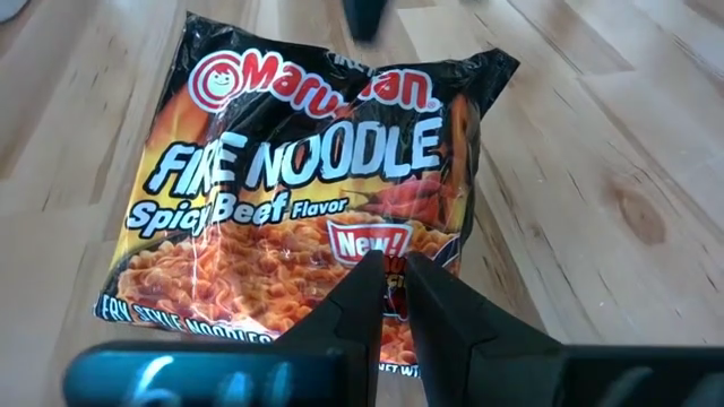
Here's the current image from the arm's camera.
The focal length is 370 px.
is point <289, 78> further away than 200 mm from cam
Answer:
No
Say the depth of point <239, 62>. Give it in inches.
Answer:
Somewhere near 4.6 in.
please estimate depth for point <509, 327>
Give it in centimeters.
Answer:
It's 6.3 cm away.
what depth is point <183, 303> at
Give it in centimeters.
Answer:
About 10.6 cm.
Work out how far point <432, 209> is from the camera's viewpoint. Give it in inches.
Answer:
4.2 in, roughly.
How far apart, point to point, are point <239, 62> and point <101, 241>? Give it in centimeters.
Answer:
My estimate is 8.9 cm.
